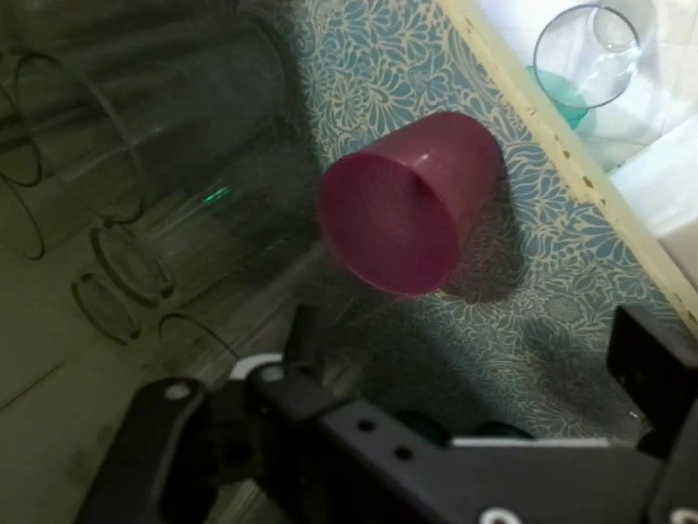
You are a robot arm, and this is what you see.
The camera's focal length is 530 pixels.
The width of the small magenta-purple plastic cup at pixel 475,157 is 7cm.
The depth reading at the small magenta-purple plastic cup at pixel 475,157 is 26cm.
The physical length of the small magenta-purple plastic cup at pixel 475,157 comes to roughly 10cm.
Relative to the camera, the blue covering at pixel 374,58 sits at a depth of 30cm.
